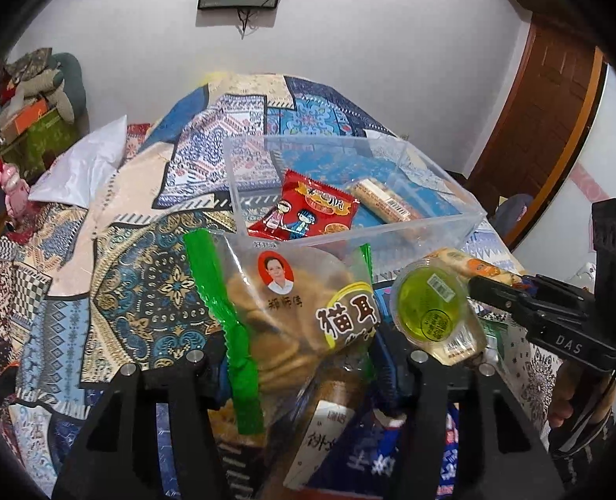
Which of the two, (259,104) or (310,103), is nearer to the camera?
(259,104)

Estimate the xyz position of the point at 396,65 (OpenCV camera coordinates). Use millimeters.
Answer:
(547, -1137, 1087)

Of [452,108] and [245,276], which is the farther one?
[452,108]

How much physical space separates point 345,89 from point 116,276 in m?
1.485

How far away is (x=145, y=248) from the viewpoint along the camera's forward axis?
203 mm

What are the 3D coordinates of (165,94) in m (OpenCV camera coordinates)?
(-0.801, -0.874, 0.964)

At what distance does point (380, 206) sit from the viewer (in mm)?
270

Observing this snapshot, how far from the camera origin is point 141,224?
223 mm

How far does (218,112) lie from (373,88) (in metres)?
1.247

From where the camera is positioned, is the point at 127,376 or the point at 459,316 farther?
the point at 459,316

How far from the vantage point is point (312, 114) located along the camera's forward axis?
472 millimetres

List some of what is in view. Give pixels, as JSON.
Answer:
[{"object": "clear plastic bin", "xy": [386, 226]}, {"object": "brown door", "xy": [543, 124]}]

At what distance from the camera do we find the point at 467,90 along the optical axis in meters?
1.209

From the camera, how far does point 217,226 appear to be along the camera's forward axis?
234 mm

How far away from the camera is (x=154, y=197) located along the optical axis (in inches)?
10.44

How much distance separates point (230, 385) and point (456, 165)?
239.8 cm

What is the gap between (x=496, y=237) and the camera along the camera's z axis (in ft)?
1.081

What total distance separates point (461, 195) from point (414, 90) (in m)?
1.513
